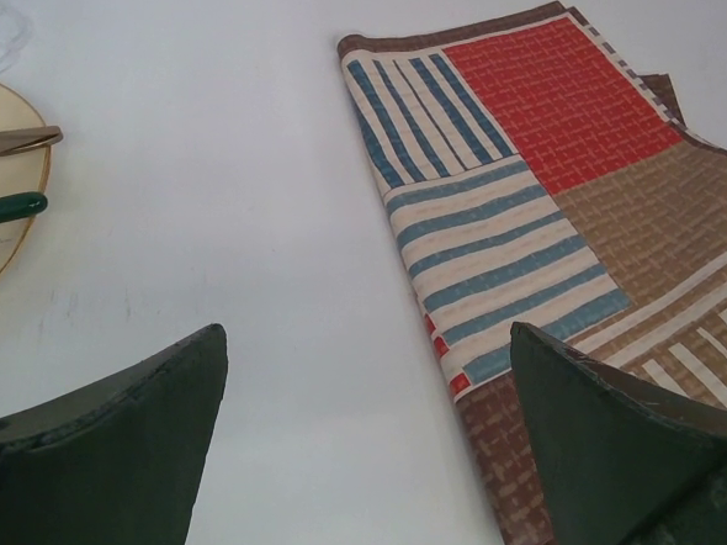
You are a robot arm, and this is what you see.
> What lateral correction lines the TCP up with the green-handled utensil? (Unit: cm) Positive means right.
-20.5
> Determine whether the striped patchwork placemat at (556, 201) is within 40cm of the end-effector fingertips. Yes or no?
yes
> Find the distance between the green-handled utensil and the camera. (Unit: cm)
27.6
